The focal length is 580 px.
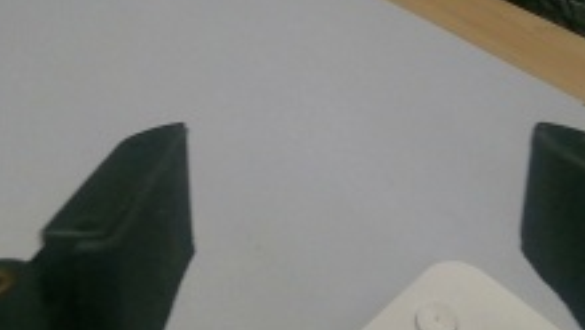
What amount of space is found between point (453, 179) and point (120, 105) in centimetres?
19.3

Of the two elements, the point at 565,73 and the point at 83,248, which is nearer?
the point at 83,248

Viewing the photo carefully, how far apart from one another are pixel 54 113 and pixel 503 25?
0.32 meters

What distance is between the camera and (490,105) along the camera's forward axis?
13.61 inches

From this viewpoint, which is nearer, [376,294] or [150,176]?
[150,176]

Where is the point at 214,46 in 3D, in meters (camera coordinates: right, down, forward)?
(-0.052, -0.079, 0.381)

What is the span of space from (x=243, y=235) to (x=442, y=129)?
0.439ft

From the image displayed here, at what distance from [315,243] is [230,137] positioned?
0.278 ft

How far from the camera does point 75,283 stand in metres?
0.07

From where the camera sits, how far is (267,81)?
357 millimetres

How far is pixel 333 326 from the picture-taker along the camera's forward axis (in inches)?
9.70

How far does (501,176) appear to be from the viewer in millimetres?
307

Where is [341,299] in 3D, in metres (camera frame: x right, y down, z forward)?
(0.021, 0.058, 0.255)

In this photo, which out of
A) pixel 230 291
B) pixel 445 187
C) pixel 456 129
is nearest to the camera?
pixel 230 291

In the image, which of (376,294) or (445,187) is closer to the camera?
(376,294)

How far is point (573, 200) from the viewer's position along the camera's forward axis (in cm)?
8.7

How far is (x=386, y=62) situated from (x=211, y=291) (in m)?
0.19

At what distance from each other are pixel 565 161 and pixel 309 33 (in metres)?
0.32

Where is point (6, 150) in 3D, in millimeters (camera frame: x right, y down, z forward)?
(-154, -8, 312)

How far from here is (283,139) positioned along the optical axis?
32.2 centimetres

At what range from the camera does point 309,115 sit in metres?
0.34

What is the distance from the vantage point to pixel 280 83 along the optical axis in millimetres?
356

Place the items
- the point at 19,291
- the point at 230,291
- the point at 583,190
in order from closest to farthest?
the point at 19,291, the point at 583,190, the point at 230,291
